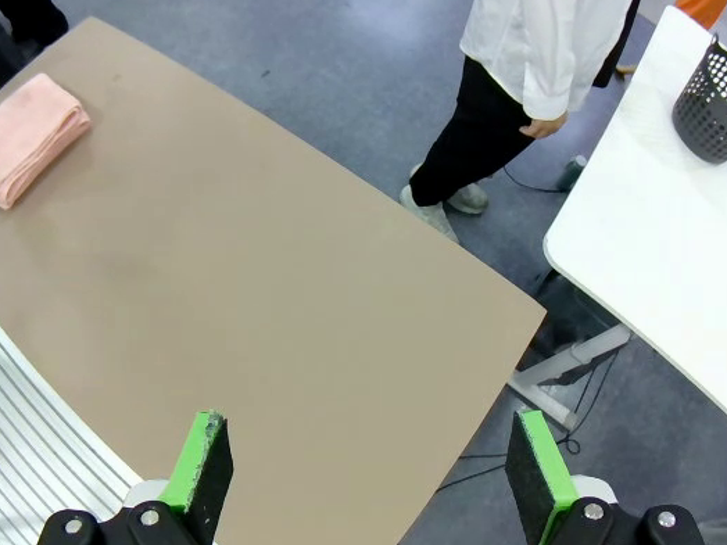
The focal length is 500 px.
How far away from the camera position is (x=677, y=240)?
904 mm

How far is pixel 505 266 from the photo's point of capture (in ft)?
6.04

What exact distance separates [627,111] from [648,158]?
0.13m

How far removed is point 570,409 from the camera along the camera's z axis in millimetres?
1652

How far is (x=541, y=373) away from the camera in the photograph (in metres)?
1.44

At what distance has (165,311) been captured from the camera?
2.420 feet

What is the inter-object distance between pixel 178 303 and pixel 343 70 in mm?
1660

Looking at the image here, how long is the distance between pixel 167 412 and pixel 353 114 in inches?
62.91

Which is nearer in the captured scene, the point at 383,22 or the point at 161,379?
the point at 161,379

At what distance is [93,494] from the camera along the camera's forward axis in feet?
2.41

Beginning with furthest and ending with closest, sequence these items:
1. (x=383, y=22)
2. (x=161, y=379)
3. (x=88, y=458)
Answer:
1. (x=383, y=22)
2. (x=88, y=458)
3. (x=161, y=379)

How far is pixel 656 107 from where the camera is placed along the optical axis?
1048 mm

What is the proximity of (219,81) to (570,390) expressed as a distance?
1.89 meters

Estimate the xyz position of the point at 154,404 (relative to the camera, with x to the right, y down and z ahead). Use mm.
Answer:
(-309, 193, 682)

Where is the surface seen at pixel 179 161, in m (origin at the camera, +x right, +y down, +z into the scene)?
(-0.325, -0.200, 0.839)

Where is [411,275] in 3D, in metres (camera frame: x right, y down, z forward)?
(0.077, 0.004, 0.801)

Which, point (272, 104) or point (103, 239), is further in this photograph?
point (272, 104)

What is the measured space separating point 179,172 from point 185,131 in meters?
0.09

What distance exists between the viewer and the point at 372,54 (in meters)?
2.15

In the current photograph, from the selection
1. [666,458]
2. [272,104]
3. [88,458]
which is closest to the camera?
[88,458]

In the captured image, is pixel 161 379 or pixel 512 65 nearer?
pixel 161 379

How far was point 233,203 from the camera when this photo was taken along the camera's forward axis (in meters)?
0.82

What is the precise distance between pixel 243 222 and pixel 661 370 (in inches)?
68.47
